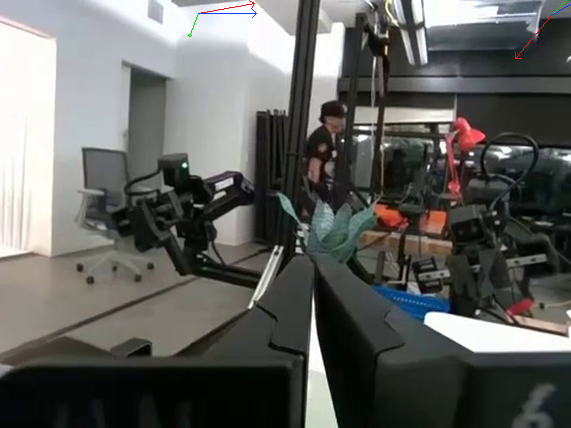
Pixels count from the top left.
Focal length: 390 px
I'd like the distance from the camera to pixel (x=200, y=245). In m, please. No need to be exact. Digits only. 1.0
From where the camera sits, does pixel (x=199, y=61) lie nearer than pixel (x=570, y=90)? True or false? false
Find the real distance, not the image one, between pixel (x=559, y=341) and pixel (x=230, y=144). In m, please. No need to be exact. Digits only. 3.7
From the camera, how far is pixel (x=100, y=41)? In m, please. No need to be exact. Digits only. 3.5
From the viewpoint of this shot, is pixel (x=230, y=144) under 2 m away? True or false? false
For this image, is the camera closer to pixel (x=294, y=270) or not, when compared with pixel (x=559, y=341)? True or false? true
